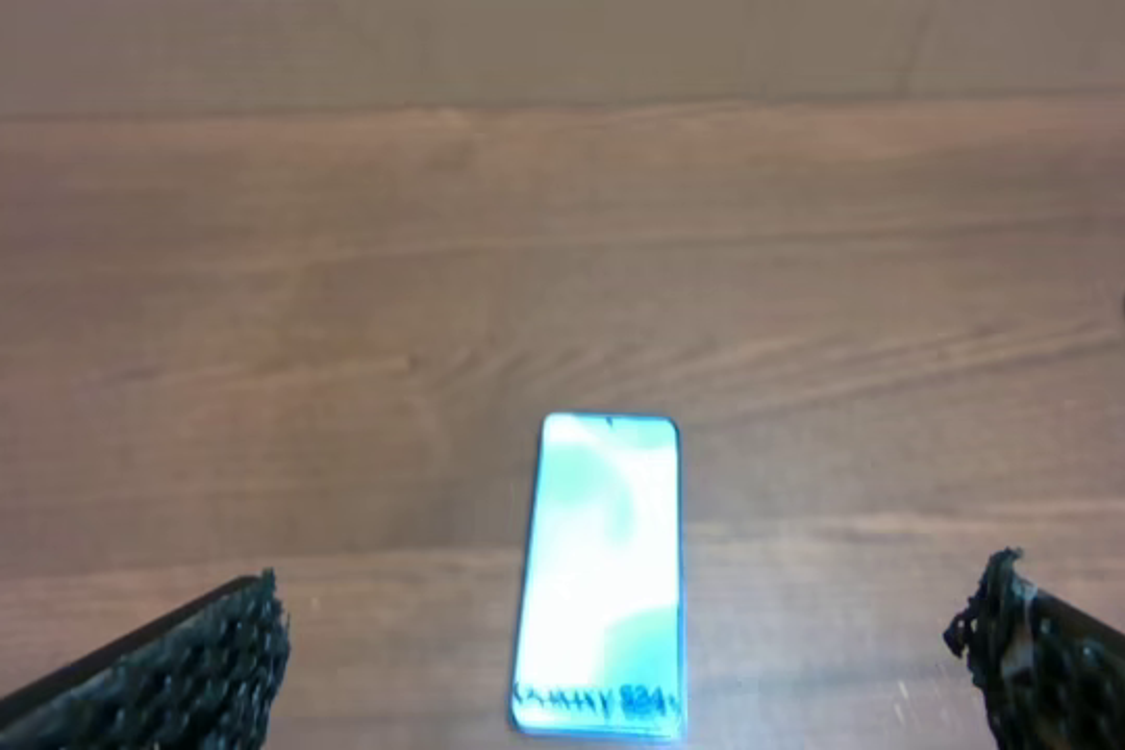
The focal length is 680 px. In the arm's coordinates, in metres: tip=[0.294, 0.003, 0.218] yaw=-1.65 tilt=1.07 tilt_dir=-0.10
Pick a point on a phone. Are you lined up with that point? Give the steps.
Phone: pixel (596, 665)
Going straight down, the gripper lands: below the picture
Gap right in the picture ≈ 0.006 m
Gap up in the picture ≈ 0.040 m
Picture right, in the arm's axes = (cos(yaw), sin(yaw)) = (cos(-1.65), sin(-1.65)) = (-0.079, -0.997)
Picture up, in the arm's axes = (-sin(yaw), cos(yaw)) = (0.997, -0.079)
Move = gap right × picture right + gap up × picture up = 0.006 × (-0.079, -0.997) + 0.040 × (0.997, -0.079) = (0.039, -0.009) m
Target = tip + move = (0.294, 0.003) + (0.039, -0.009) = (0.333, -0.006) m
Distance to move = √(0.039² + (-0.009)²) = 0.040 m
Lined up (within 0.02 m)? 0.040 ≥ 0.02, so no
